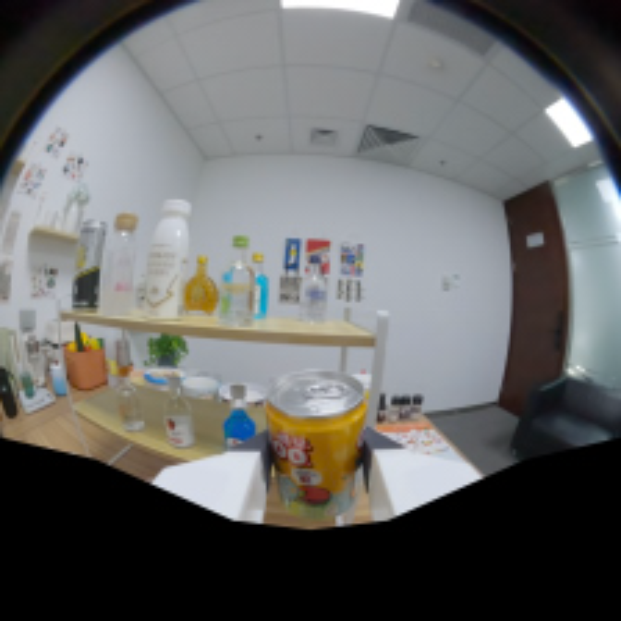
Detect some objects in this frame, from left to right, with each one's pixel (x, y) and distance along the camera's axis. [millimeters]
1. small clear glass bottle: [117, 292]; 244 mm
2. small clear glass bottle: [128, 406]; 242 mm
3. green potted plant: [164, 350]; 1336 mm
4. white bottle: [167, 256]; 235 mm
5. small clear glass bottle: [178, 420]; 244 mm
6. white bowl: [195, 386]; 657 mm
7. amber glass bottle: [200, 295]; 348 mm
8. small clear glass bottle: [237, 289]; 237 mm
9. blue liquid bottle: [239, 428]; 245 mm
10. white bowl: [256, 392]; 687 mm
11. blue liquid bottle: [261, 284]; 345 mm
12. small clear glass bottle: [314, 286]; 341 mm
13. small clear glass bottle: [392, 414]; 676 mm

